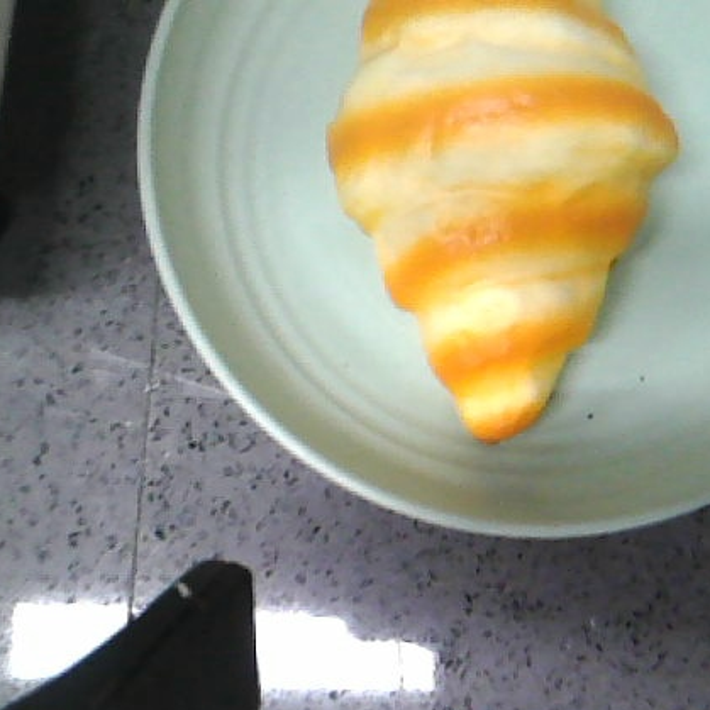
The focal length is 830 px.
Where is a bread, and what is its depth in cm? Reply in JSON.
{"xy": [500, 136], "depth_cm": 18.1}
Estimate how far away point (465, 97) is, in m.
0.18
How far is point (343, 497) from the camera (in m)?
0.22
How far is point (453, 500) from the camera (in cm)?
19.8
